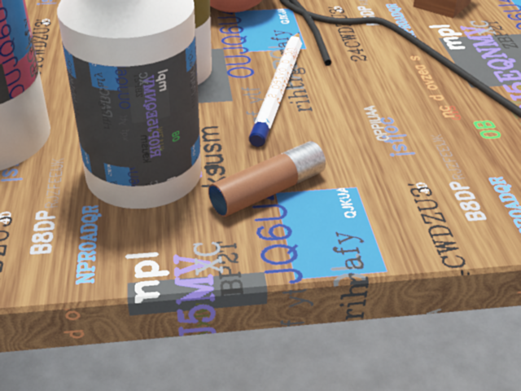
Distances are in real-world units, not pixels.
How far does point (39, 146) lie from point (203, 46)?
0.397 feet

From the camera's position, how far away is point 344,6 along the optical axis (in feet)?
1.883

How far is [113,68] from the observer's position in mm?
332

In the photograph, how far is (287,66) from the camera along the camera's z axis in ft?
1.585

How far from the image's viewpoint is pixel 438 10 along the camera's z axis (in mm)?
565

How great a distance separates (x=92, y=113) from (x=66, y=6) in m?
0.051

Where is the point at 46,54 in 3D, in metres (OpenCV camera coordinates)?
(-0.147, -0.097, 0.510)

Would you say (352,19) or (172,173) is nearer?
(172,173)

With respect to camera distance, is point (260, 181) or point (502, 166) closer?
point (260, 181)

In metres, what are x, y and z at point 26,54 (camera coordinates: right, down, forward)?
(-0.124, -0.075, 0.392)

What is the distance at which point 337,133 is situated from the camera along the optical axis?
0.440m

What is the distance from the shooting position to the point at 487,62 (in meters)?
0.510

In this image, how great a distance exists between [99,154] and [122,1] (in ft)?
0.268

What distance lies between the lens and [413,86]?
48.3 centimetres

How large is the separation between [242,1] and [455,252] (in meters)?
0.265

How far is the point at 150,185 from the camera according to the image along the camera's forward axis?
0.376 m

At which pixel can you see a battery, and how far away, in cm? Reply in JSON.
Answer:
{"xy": [266, 178], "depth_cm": 38.1}

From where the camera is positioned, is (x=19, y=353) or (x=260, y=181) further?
(x=19, y=353)
